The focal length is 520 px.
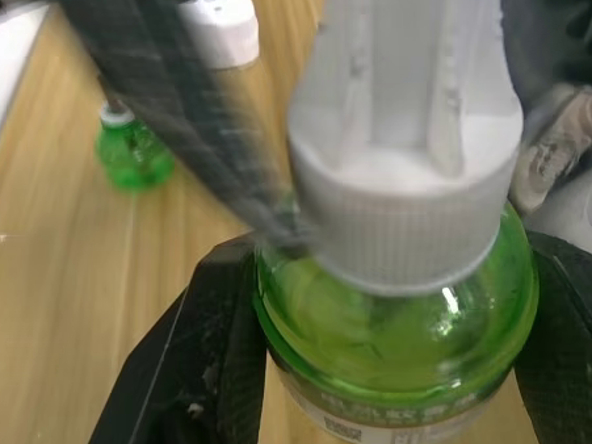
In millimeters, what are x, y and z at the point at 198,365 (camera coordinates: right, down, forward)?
(-11, 17, 62)

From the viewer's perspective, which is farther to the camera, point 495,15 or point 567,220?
point 567,220

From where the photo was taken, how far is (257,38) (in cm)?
44.4

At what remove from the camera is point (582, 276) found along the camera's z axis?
68 mm

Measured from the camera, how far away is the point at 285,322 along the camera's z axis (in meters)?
0.070

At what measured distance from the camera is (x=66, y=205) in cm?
34.4

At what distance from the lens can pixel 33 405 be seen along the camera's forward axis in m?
0.263

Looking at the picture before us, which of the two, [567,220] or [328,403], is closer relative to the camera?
[328,403]

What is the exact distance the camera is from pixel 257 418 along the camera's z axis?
76mm

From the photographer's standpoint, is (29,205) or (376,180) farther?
(29,205)

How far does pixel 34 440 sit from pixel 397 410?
242 millimetres

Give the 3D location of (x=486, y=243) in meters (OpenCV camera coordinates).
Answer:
(0.022, 0.003, 0.059)

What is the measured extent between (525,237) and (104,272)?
0.903 ft

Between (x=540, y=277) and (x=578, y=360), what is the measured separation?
0.044ft

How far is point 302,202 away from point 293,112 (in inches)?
0.42

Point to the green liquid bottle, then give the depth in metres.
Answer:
(395, 343), 0.064 metres

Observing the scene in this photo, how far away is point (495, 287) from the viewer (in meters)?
0.066

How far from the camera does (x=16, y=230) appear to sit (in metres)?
0.336

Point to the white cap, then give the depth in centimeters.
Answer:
(401, 112), 5.2 centimeters
